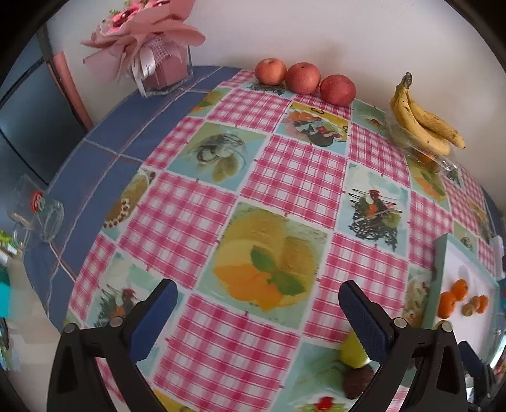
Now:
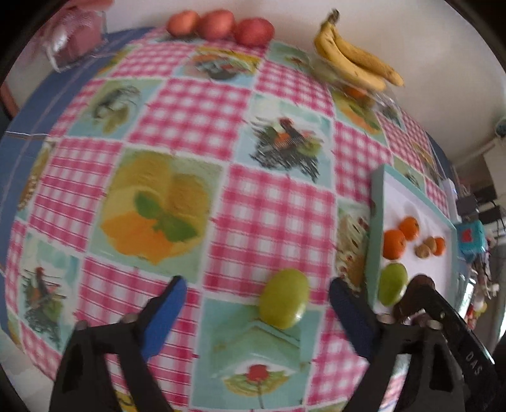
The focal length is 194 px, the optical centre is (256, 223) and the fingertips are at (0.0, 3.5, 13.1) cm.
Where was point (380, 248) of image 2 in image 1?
[436, 309]
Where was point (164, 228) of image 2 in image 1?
[276, 282]
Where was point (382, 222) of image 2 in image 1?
[440, 287]
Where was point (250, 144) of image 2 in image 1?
[348, 215]
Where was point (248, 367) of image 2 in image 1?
[320, 398]
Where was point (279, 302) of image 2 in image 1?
[356, 348]
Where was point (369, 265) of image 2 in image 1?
[425, 322]
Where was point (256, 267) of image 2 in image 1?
[345, 320]
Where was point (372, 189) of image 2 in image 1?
[435, 256]
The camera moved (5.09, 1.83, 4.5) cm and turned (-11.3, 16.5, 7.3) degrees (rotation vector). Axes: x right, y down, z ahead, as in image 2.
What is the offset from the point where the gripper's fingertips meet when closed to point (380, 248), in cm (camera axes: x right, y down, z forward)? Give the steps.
Match in image 1: (436, 309)
Lens distortion: too large to triangulate
Depth ≈ 18.0 cm
Right of the camera ≈ 13.6 cm
Down from the camera ≈ 2.8 cm
From the fingertips = (right, down, depth) - fingertips = (13.6, 2.8, 18.0) - (0.0, 3.5, 13.1) = (13.6, -0.7, 4.9) cm
Is that point where the fingertips would close? no
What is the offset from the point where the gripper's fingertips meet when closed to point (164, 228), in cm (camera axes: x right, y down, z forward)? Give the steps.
Match in image 1: (276, 282)
Lens distortion: too large to triangulate
Depth ≈ 16.0 cm
Right of the camera ≈ -8.2 cm
Down from the camera ≈ 0.5 cm
From the fingertips = (right, down, depth) - fingertips = (-8.2, 0.5, 16.0) - (0.0, 3.5, 13.1) = (-8.2, -3.0, 2.9) cm
Is that point where the fingertips would close? no
